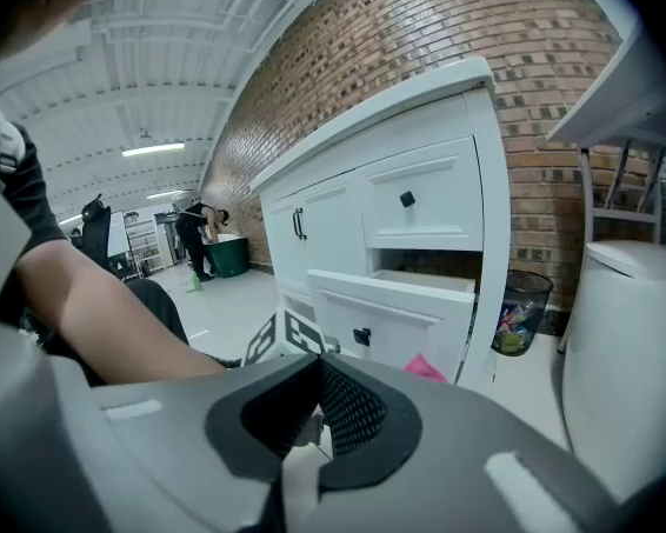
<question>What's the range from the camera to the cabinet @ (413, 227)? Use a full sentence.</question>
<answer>Along the camera's viewing axis, the cabinet @ (413, 227) is 40 centimetres out.</answer>
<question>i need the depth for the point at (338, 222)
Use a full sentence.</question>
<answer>Along the camera's viewing axis, the point at (338, 222) is 55 centimetres out.</answer>
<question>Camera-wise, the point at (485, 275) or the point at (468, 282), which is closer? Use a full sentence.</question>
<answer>Of the point at (485, 275) and the point at (468, 282), the shallower in depth is the point at (485, 275).</answer>
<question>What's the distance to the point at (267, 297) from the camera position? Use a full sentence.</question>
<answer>The depth of the point at (267, 297) is 144 centimetres.</answer>
